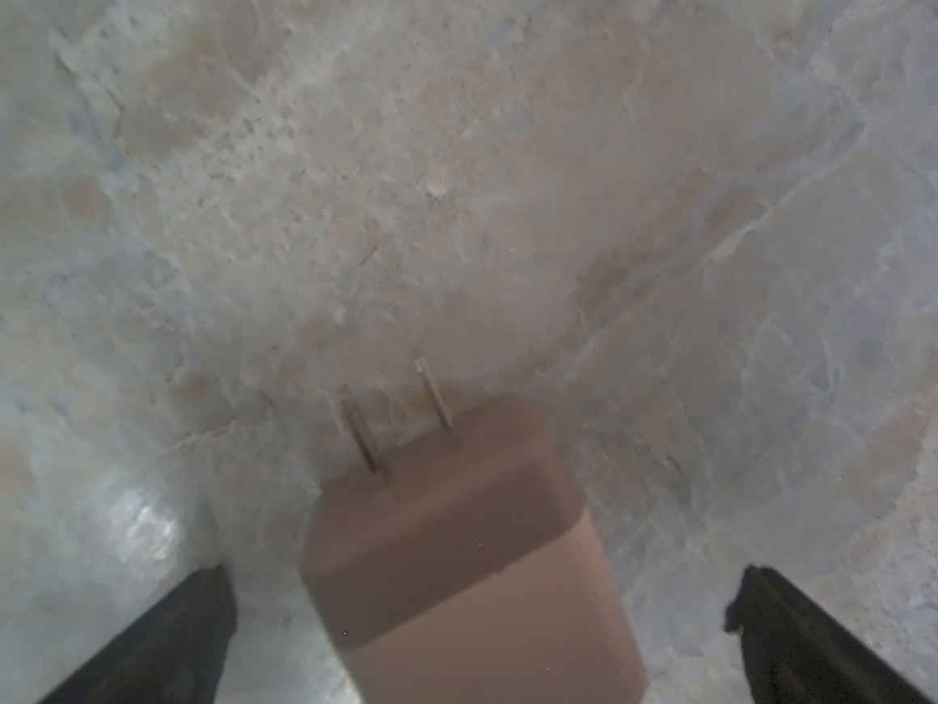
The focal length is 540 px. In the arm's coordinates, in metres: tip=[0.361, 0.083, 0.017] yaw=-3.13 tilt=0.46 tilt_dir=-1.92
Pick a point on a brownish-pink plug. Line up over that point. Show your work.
Brownish-pink plug: at (465, 568)
Spot straight below the gripper: (480, 598)
Offset right in the picture ≈ -0.005 m
Offset up in the picture ≈ 0.013 m
Picture right, in the arm's axes = (cos(yaw), sin(yaw)) = (cos(-3.13), sin(-3.13)) = (-1.000, -0.012)
Picture up, in the arm's axes = (-sin(yaw), cos(yaw)) = (0.012, -1.000)
Move = offset right × picture right + offset up × picture up = -0.005 × (-1.000, -0.012) + 0.013 × (0.012, -1.000) = (0.005, -0.013) m
New position = tip + move = (0.361, 0.083) + (0.005, -0.013) = (0.366, 0.070) m
Length of the move = √(0.005² + (-0.013)²) = 0.014 m
Already lined up (within 0.02 m)? 0.014 < 0.02, so yes
